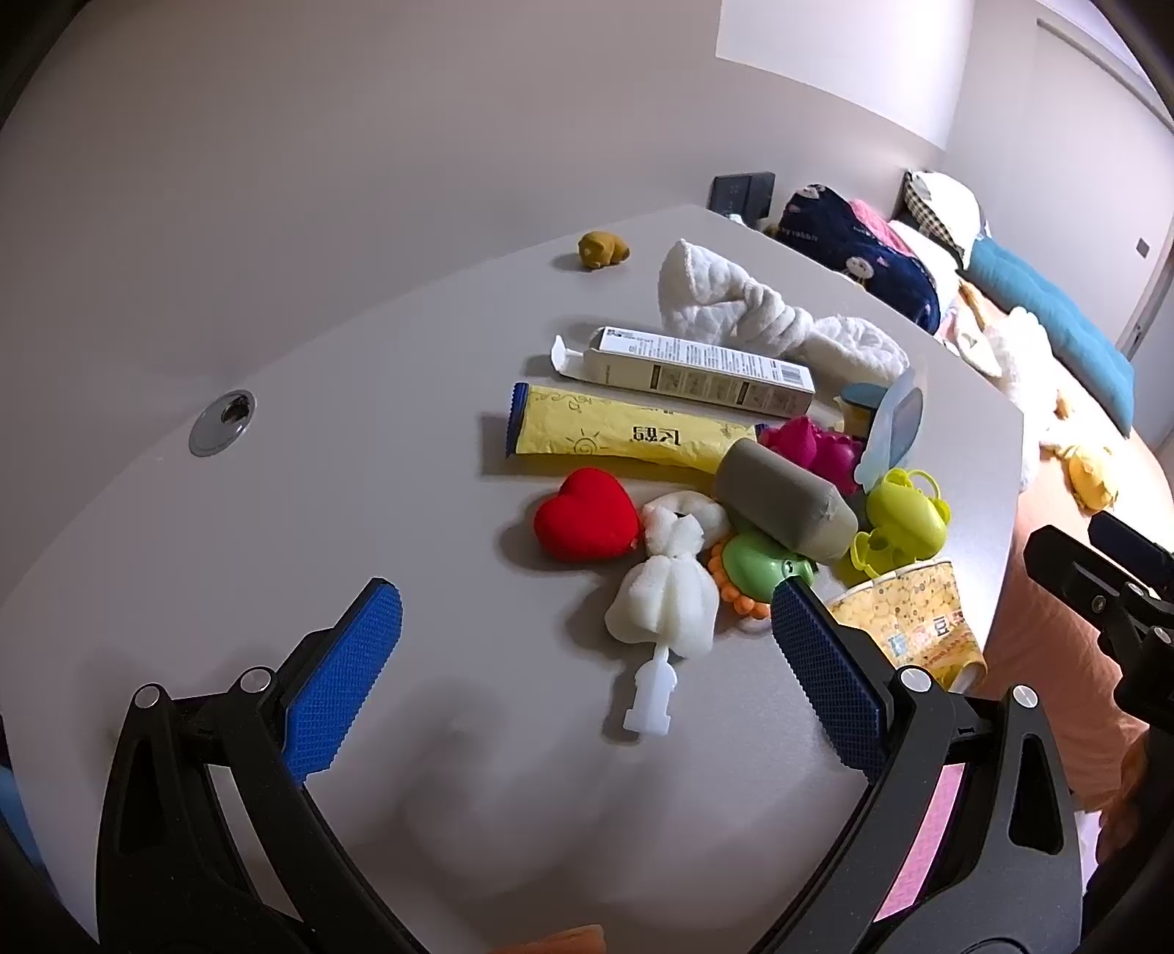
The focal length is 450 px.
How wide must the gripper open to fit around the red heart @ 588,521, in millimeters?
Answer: around 45 mm
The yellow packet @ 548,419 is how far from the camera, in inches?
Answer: around 9.2 in
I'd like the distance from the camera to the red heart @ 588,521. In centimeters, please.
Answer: around 19.9 cm
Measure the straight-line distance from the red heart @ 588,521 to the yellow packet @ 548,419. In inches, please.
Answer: around 2.5 in
